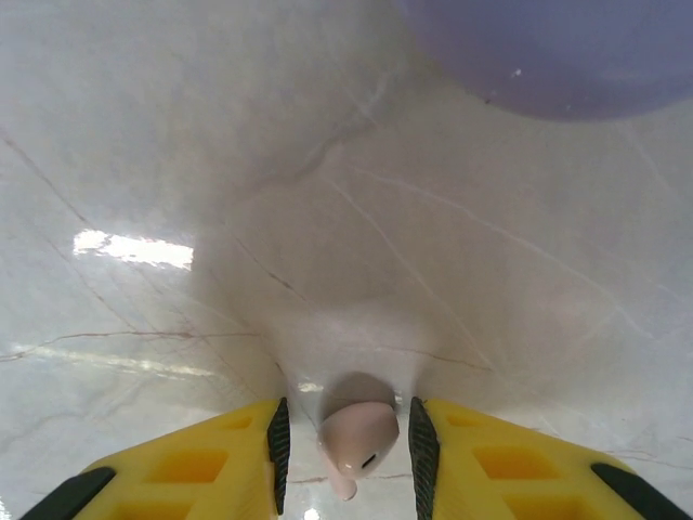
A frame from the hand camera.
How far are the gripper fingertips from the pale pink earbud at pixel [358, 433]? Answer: 0.5 centimetres
